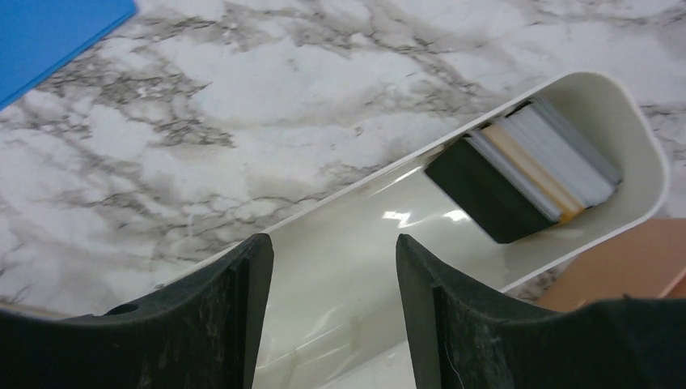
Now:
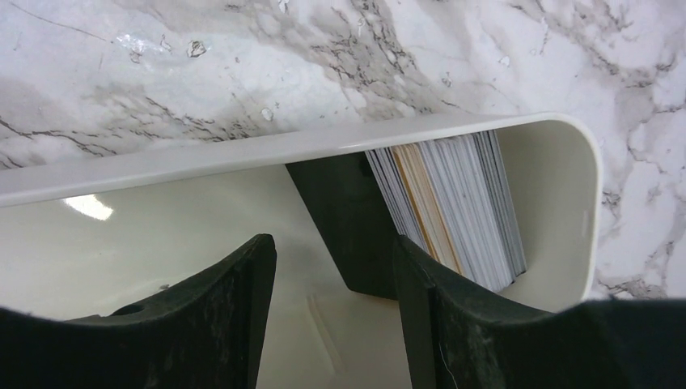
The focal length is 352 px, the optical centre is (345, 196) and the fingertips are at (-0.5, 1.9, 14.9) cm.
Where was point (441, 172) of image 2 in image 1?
[519, 134]
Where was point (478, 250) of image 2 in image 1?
[573, 175]
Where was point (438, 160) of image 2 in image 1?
[513, 127]
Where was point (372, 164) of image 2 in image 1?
[474, 144]
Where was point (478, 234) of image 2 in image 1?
[567, 164]
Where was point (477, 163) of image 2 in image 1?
[541, 120]
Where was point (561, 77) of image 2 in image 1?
[596, 46]
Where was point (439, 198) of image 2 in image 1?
[526, 149]
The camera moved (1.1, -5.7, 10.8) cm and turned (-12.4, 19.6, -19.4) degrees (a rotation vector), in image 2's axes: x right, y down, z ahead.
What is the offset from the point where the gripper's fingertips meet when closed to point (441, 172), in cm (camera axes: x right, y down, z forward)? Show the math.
Same point in image 1: (519, 134)
Lens distortion: small
Corrected for the turn = (519, 134) rotated by (12.4, -19.6, 19.4) degrees = (414, 103)
Disparity in y = 103 − 172 = -69 px
Pixels from centre = 103 − 196 = -93 px
Depth = (focal length × move down − pixels from centre × move ahead) / disparity = (352 × (-5.7) − (-93) × 10.8) / (-69) = (-2006.4 − (-1004.4)) / (-69) = -1002 / (-69) = 14.5 cm
Right of the camera = (x − centre x) × depth / focal length = (441 − 345) × 14.5 / 352 = 4.0 cm
Down from the camera = (y − centre y) × depth / focal length = (172 − 196) × 14.5 / 352 = -1.0 cm
Offset = (right, down, depth) − fingertips = (4.0, -1.0, 14.5) − (-0.5, 1.9, 14.9) = (4.5, -2.9, -0.4) cm
Is that point where the fingertips would close? no
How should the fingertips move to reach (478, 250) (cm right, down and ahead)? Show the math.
Same point in image 1: (573, 175)
Lens distortion: small
Corrected for the turn = (573, 175) rotated by (12.4, -19.6, 19.4) degrees = (439, 155)
Disparity in y = 155 − 250 = -95 px
Pixels from centre = 155 − 196 = -41 px
Depth = (focal length × move down − pixels from centre × move ahead) / disparity = (352 × (-5.7) − (-41) × 10.8) / (-95) = (-2006.4 − (-442.8)) / (-95) = -1563.6 / (-95) = 16.5 cm
Right of the camera = (x − centre x) × depth / focal length = (478 − 345) × 16.5 / 352 = 6.2 cm
Down from the camera = (y − centre y) × depth / focal length = (250 − 196) × 16.5 / 352 = 2.5 cm
Offset = (right, down, depth) − fingertips = (6.2, 2.5, 16.5) − (-0.5, 1.9, 14.9) = (6.7, 0.6, 1.6) cm
Is that point where the fingertips would close? no
